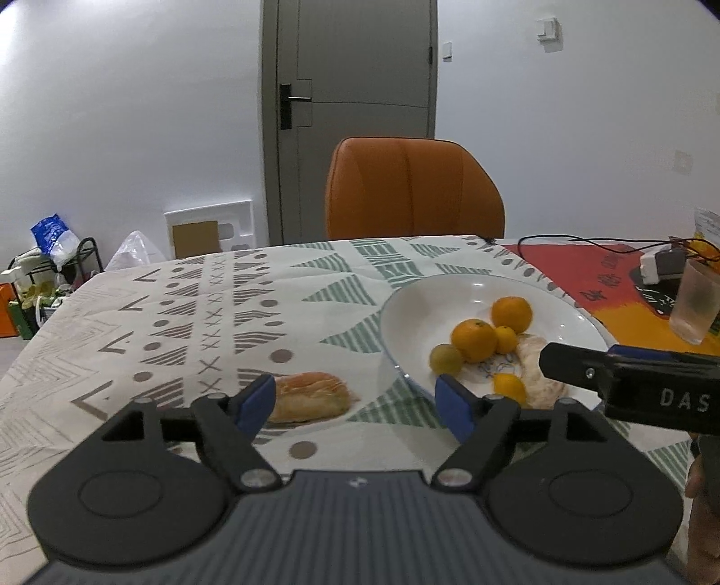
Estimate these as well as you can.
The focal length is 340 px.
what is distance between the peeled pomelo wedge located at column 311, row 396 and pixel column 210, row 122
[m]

approximately 1.583 metres

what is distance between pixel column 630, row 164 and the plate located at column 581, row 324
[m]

approximately 0.723 metres

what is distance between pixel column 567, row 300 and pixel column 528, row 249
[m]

approximately 0.234 metres

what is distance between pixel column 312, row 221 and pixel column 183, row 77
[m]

approximately 1.031 metres

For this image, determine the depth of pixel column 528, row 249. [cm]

approximately 54.3 centimetres

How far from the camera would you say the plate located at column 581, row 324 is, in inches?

approximately 10.6 inches

